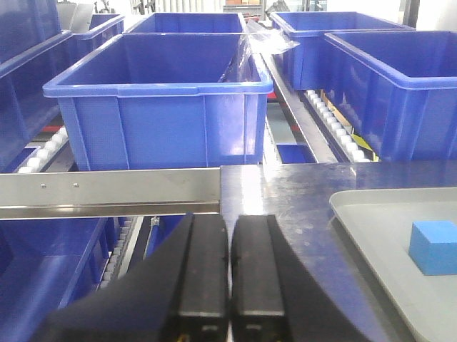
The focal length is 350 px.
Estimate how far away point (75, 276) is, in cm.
92.1
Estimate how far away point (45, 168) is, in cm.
68.9
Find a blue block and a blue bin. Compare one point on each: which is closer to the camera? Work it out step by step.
Blue block: at (433, 238), depth ≈ 30.8 cm
Blue bin: at (145, 103), depth ≈ 54.4 cm
Comparison: 30.8 < 54.4
Closer to the camera: blue block
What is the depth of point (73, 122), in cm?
55.6
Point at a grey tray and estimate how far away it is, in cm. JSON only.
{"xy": [376, 217], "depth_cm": 40.7}
